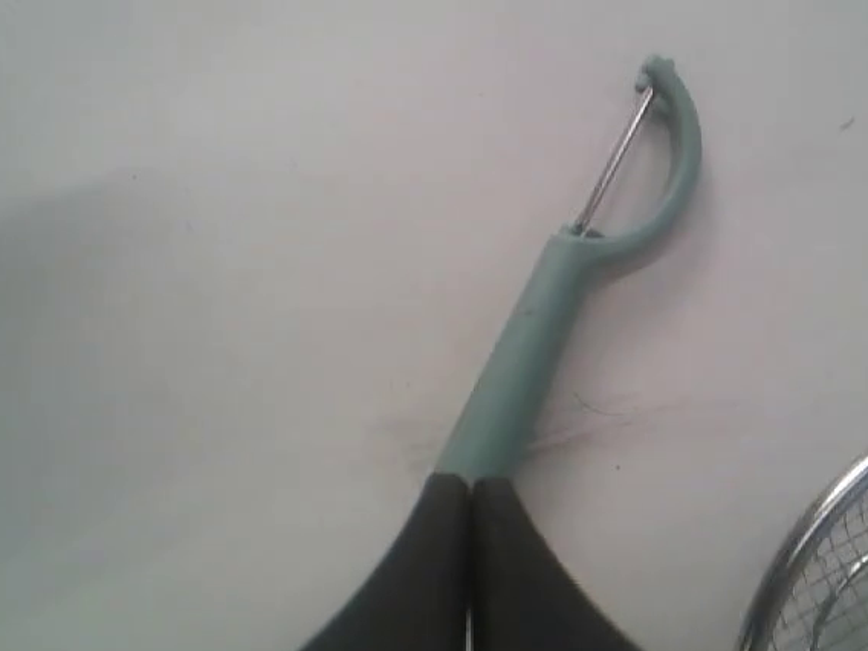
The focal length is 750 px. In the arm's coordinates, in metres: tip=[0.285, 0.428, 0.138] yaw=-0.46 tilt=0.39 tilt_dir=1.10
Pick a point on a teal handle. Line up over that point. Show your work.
Teal handle: at (489, 439)
Spot straight below the gripper: (466, 460)
Gap right in the image ≈ 0.007 m
Gap up in the image ≈ 0.006 m
Image right, in the arm's axes = (cos(yaw), sin(yaw)) = (cos(-0.46), sin(-0.46)) = (0.896, -0.444)
Image up, in the arm's axes = (-sin(yaw), cos(yaw)) = (0.444, 0.896)
Move = gap right × image right + gap up × image up = 0.007 × (0.896, -0.444) + 0.006 × (0.444, 0.896) = (0.009, 0.002) m
New position = tip + move = (0.285, 0.428) + (0.009, 0.002) = (0.294, 0.430) m
Length of the move = √(0.009² + 0.002²) = 0.009 m
Already lined up (within 0.02 m)? 0.009 < 0.02, so yes
